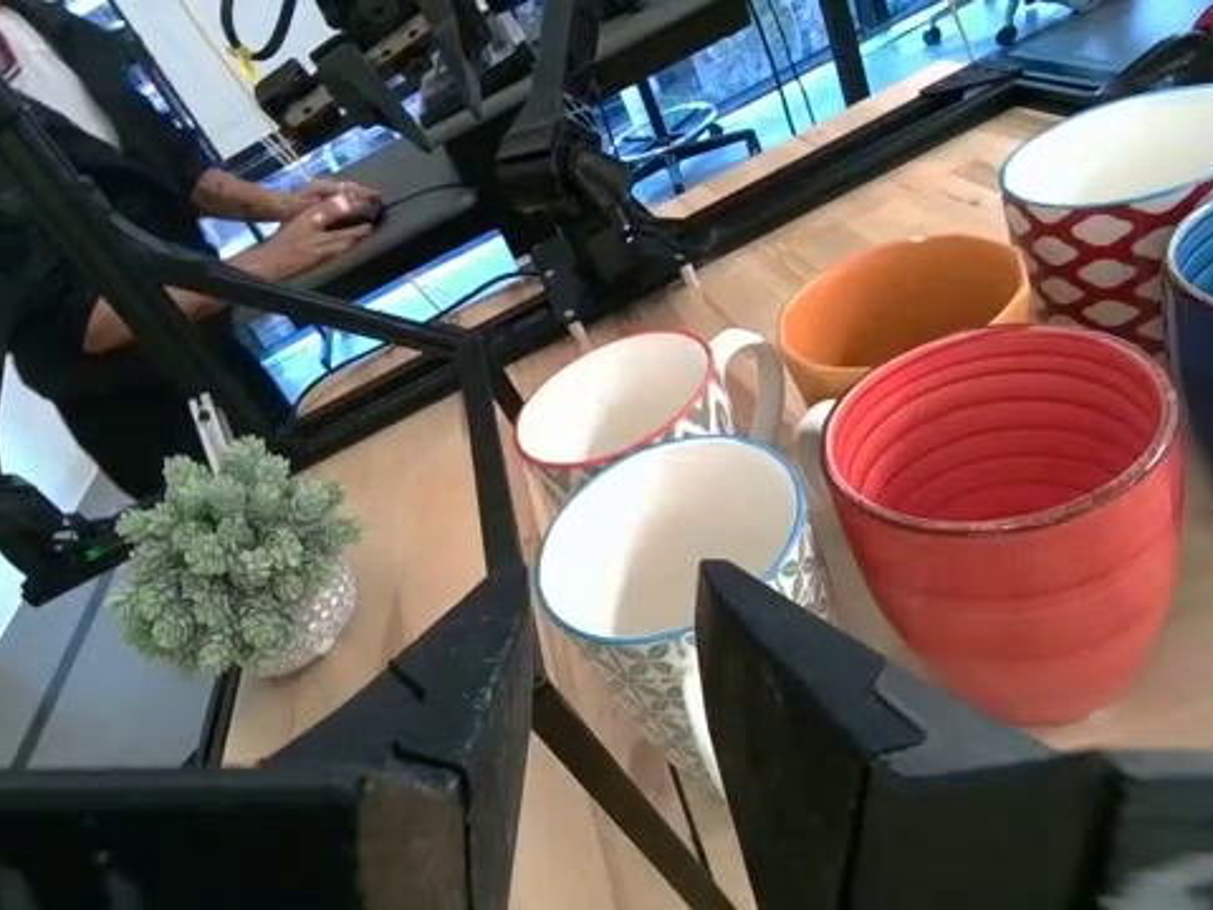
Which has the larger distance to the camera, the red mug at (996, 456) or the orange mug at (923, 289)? the orange mug
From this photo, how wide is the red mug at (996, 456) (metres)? about 0.091 m
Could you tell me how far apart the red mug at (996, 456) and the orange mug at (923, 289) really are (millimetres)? about 89 mm
